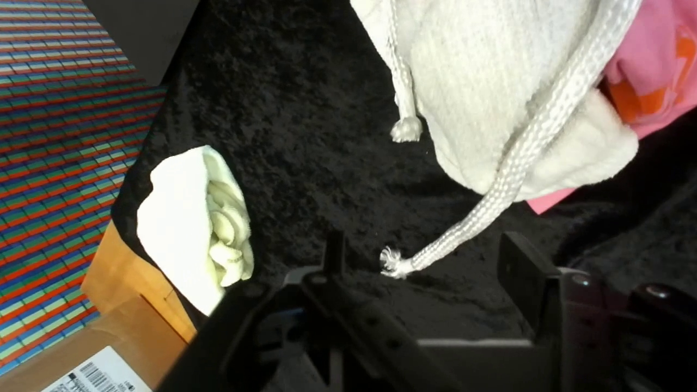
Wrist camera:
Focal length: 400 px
### Say the depth of the spot at x=66, y=103. I need it in centimetres.
about 120.9cm

### Depth of the spot at x=94, y=168 minus depth of the spot at x=667, y=107 in centimetres?
about 97.7cm

### From where this photo was taken, how far away is the spot at x=151, y=204 in centimetres?
about 46.3cm

